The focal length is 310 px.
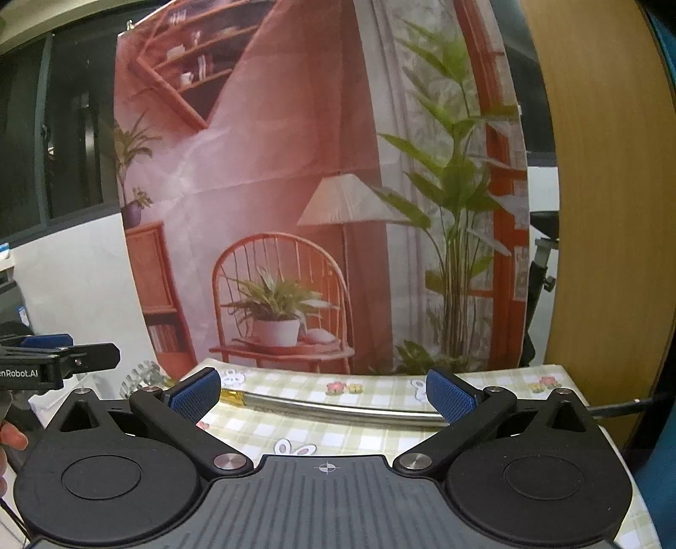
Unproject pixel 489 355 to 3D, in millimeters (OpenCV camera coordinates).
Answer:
(476, 177, 820)

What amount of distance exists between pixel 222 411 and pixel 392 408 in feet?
1.16

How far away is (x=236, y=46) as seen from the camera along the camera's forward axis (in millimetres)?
683

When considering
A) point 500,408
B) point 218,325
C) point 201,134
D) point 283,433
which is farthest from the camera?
point 218,325

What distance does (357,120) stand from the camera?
713 mm

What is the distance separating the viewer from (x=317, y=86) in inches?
27.44

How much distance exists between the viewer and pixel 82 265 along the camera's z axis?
1.20m

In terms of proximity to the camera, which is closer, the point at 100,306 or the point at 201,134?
the point at 201,134

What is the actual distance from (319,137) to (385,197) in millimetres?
232

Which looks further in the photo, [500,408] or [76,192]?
[76,192]

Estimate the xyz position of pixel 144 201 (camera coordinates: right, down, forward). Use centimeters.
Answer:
(-60.2, -31.0, 88.9)

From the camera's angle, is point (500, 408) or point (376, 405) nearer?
point (500, 408)

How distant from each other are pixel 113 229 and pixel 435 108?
4.626ft

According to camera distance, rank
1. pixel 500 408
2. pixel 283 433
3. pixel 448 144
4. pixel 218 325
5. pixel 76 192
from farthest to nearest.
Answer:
pixel 76 192, pixel 218 325, pixel 448 144, pixel 283 433, pixel 500 408

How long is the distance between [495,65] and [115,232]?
162.3 cm

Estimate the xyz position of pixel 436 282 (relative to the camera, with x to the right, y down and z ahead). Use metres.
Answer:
(0.296, -0.032, 0.807)

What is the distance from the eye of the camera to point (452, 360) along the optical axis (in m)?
0.86

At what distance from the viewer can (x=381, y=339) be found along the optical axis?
891 millimetres

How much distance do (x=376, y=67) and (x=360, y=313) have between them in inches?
26.77

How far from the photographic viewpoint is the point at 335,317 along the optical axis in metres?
0.90

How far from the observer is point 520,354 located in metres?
0.80

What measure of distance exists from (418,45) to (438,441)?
2.971 feet

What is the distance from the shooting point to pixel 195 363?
1046mm
